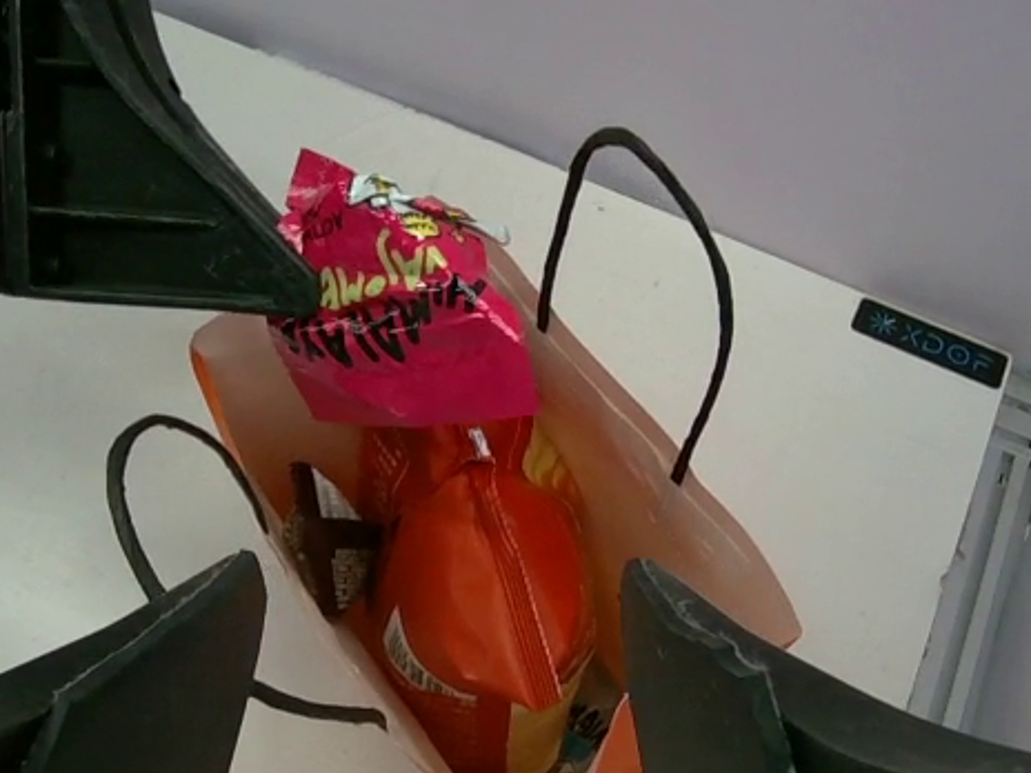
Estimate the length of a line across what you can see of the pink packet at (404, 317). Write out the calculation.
Real size ≈ 6.7 cm
Edge pixels: (404, 194), (404, 425)
Apparent size = 425 - 194 = 231 px
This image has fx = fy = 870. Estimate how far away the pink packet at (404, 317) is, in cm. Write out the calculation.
Distance from the camera = focal length * real size / apparent size = 870 * 6.7 / 231 = 25.2 cm
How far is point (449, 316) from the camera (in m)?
0.240
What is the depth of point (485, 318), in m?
0.239
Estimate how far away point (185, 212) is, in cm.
24.3
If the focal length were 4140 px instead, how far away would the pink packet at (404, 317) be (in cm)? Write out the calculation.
Distance from the camera = focal length * real size / apparent size = 4140 * 6.7 / 231 = 120.1 cm
